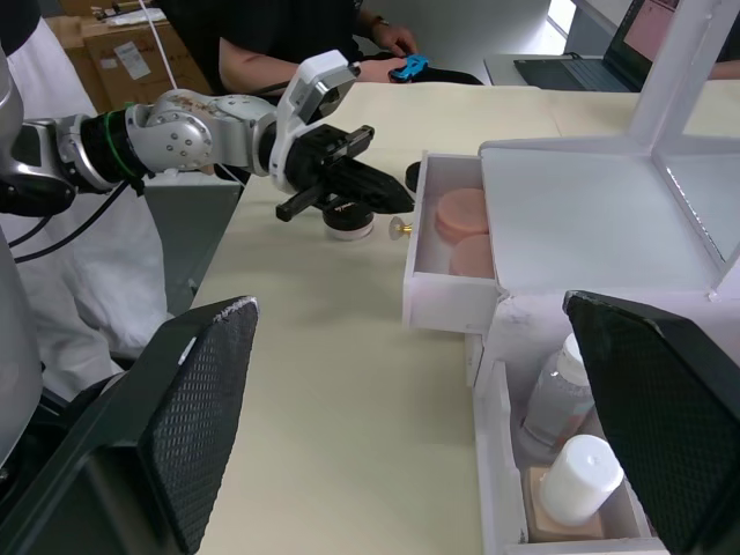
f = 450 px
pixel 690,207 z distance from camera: 0.297 m
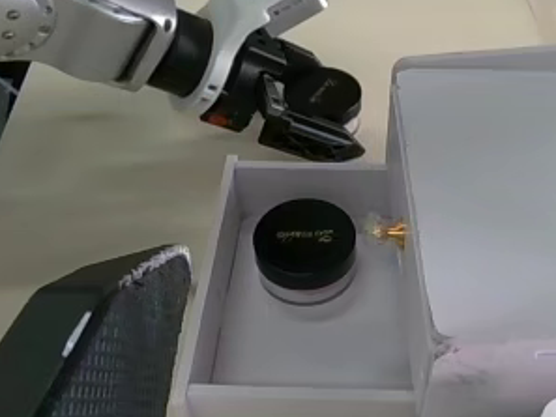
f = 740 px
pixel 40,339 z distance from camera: 0.072 m
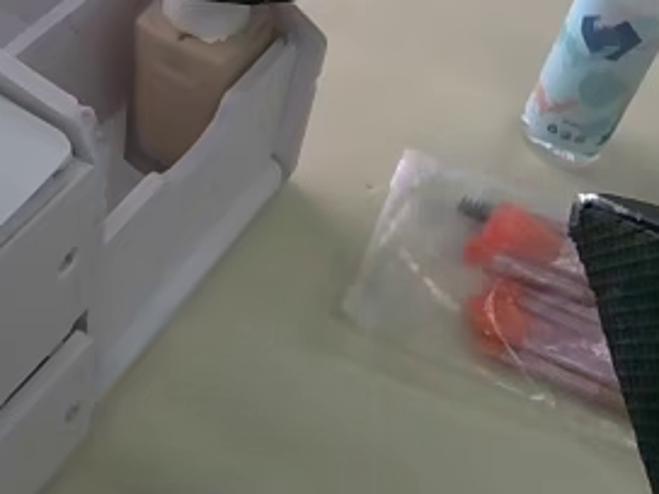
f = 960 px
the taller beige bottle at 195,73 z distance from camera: 0.265 m
